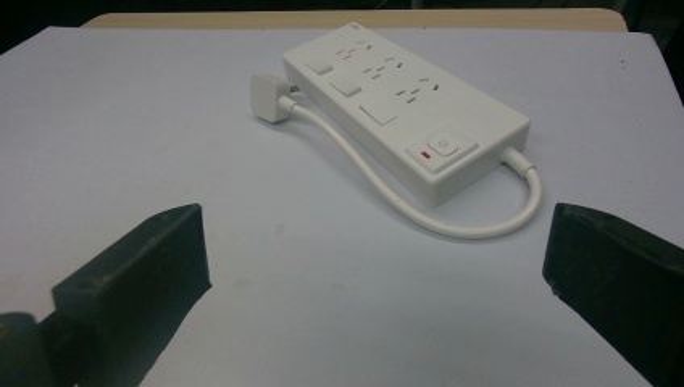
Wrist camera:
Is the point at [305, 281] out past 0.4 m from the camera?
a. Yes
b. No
b
